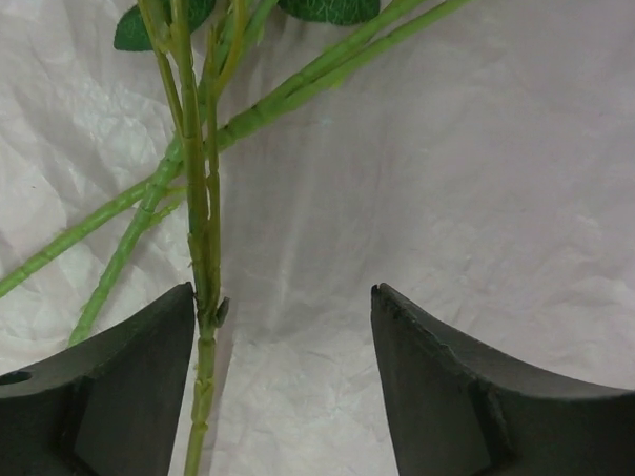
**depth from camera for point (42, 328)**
Roughly 0.158m from the viewpoint.

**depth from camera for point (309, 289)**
Roughly 0.170m from the viewpoint.

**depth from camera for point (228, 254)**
Roughly 0.161m from the viewpoint.

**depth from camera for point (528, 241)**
Roughly 0.178m from the viewpoint.

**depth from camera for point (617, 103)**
Roughly 0.169m from the viewpoint.

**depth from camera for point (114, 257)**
Roughly 0.154m from the viewpoint.

